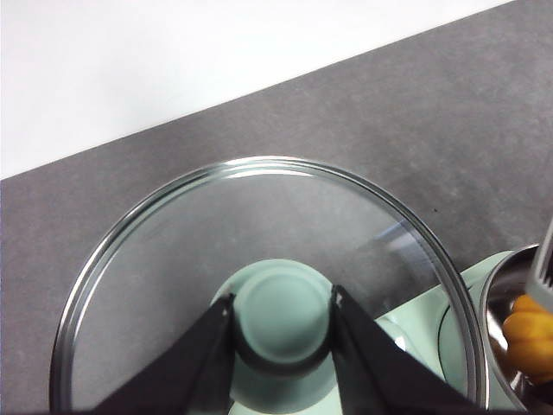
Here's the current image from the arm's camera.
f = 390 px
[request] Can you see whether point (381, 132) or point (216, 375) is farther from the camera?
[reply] Point (381, 132).
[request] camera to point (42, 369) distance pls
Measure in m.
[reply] 0.393 m.
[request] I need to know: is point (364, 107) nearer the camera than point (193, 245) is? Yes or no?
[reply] No.
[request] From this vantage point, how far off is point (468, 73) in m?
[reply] 0.620 m.
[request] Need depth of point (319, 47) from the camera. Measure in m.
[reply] 0.589 m.
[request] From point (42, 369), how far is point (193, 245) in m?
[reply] 0.189 m.
